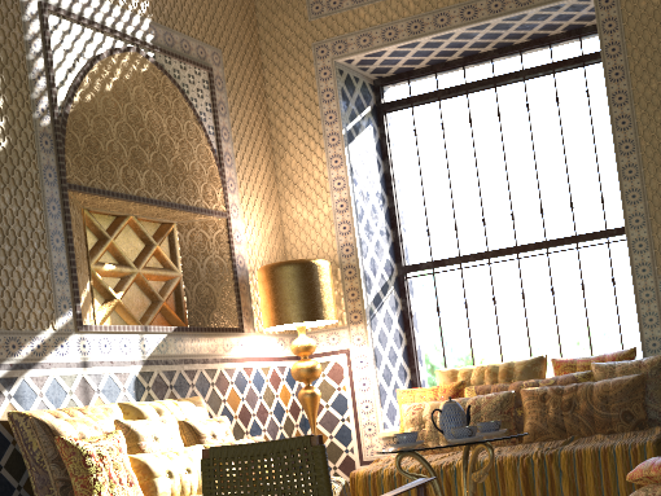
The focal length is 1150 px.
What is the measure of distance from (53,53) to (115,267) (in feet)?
6.12

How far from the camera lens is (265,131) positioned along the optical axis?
1253 cm

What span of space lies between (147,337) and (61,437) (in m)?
2.13

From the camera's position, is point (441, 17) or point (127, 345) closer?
point (127, 345)

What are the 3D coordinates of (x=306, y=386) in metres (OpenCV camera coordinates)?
(-0.24, 1.37, 11.30)

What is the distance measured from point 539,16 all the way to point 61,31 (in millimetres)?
4692

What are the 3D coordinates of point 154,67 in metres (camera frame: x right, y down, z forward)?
(-1.60, -1.64, 10.87)

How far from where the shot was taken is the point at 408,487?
5.35m

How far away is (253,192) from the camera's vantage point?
12.1m

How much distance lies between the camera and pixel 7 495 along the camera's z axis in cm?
821

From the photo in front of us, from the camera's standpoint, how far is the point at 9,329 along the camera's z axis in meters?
8.56

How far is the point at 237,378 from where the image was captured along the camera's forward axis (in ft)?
36.6

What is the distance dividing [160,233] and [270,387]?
196 centimetres

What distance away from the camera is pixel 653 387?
10025 millimetres

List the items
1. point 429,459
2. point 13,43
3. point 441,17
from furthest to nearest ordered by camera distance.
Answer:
1. point 441,17
2. point 429,459
3. point 13,43

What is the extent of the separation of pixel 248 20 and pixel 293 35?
511 mm

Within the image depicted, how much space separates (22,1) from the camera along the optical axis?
941 cm

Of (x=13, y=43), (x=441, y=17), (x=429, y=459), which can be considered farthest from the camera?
(x=441, y=17)

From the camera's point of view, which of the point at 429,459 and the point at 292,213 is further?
the point at 292,213

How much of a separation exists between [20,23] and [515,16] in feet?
15.8

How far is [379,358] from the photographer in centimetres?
1205

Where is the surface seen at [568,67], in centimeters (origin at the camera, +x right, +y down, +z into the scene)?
(252, -191, 1221)
